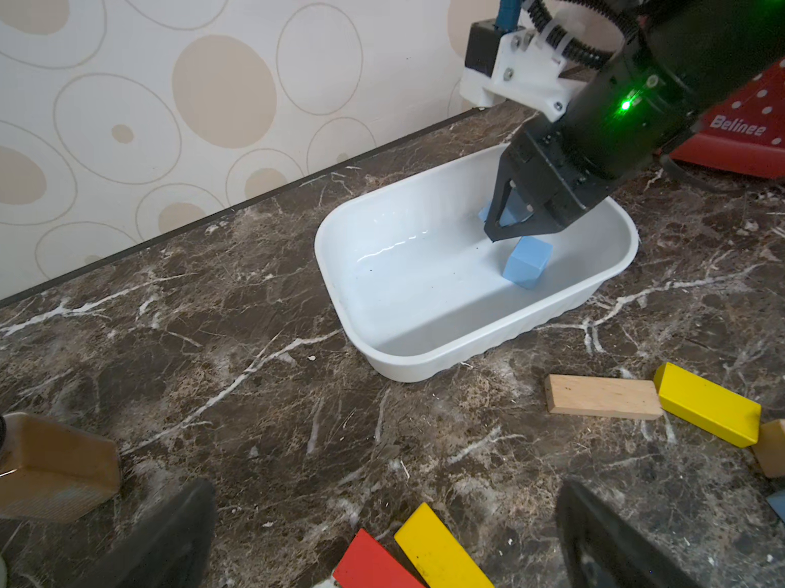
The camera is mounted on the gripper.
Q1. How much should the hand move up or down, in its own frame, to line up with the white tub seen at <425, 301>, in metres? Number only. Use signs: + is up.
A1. -0.06

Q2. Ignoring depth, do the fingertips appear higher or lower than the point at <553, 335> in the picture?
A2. lower

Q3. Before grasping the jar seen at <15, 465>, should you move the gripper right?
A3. no

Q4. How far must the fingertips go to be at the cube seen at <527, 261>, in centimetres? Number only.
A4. 26

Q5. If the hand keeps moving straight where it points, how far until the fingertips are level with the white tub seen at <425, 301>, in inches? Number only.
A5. 9

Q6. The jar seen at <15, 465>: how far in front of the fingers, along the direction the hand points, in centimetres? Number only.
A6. 7

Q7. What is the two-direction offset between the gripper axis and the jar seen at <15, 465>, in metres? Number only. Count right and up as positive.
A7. (-0.21, -0.08)

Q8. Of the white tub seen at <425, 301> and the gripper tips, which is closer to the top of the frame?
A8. the white tub seen at <425, 301>

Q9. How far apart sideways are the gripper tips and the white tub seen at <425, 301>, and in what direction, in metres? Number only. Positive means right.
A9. 0.04

